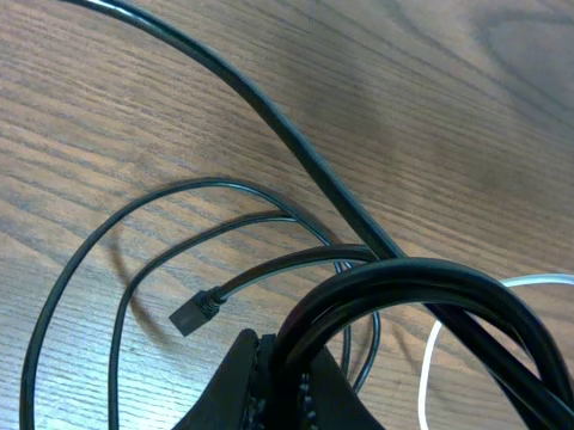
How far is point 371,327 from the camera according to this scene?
0.823 ft

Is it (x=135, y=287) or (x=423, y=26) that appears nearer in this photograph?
(x=135, y=287)

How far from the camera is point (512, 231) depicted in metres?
0.281

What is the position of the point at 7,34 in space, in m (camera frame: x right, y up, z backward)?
(-0.161, 0.104, -0.219)

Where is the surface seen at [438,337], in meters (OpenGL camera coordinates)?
(0.101, -0.082, -0.261)

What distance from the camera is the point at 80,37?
0.228m

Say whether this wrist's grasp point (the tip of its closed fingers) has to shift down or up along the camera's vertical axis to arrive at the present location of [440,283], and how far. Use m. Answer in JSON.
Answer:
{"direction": "up", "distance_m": 0.021}

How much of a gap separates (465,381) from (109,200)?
25.7cm

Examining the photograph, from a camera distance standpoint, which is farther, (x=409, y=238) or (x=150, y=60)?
(x=409, y=238)

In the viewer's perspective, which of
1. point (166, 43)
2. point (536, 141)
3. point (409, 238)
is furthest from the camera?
point (536, 141)

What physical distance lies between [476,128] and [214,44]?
0.193 m

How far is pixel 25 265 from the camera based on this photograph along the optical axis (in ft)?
0.689

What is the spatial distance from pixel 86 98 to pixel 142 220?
0.260 feet

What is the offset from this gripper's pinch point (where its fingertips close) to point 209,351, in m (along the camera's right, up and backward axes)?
(-0.043, -0.047, -0.132)

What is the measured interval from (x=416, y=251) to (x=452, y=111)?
0.344 feet

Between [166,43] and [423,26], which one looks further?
[423,26]

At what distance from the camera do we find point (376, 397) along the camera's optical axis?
0.811 ft

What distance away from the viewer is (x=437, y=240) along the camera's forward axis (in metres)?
0.267

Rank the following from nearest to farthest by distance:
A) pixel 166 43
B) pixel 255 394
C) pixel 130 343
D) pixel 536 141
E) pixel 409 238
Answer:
pixel 255 394, pixel 130 343, pixel 166 43, pixel 409 238, pixel 536 141

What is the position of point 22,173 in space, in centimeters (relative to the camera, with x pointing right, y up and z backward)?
(-14.9, 2.3, -21.4)

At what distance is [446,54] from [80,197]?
0.265 metres

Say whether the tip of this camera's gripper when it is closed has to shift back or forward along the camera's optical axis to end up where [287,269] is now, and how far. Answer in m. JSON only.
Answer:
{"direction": "forward", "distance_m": 0.144}

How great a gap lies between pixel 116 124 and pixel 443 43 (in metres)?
0.233

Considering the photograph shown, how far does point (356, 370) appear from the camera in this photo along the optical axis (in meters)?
0.246

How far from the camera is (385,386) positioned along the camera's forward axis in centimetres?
24.9

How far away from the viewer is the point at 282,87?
0.829 ft

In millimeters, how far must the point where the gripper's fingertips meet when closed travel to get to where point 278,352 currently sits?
17
